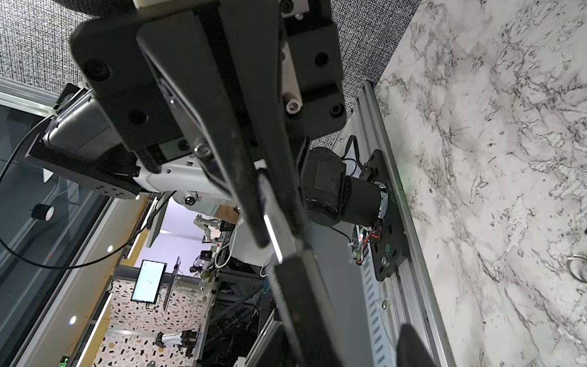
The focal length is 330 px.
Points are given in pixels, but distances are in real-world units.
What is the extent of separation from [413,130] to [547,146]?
21.9cm

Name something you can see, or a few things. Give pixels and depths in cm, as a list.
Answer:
- black padlock (306, 320): 7.6 cm

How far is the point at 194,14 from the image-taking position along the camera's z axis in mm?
116

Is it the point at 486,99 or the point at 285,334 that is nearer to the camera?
the point at 285,334

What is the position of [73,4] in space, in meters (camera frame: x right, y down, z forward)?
(-0.122, -0.096, 0.203)

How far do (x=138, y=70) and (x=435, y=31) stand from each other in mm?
459

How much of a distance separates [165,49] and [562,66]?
0.982ft

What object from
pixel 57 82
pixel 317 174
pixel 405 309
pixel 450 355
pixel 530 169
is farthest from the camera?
pixel 57 82

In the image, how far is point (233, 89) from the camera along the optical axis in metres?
0.10

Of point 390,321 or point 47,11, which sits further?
point 47,11

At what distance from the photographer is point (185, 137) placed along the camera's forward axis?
5.82 inches

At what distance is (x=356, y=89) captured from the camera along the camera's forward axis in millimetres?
708

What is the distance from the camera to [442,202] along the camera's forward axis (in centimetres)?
35.5

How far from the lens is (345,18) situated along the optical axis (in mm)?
620

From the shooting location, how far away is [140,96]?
13.7cm

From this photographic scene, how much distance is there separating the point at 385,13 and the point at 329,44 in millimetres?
550

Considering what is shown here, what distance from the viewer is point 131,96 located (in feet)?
0.45

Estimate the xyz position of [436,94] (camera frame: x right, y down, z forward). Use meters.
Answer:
(0.195, -0.114, 0.414)
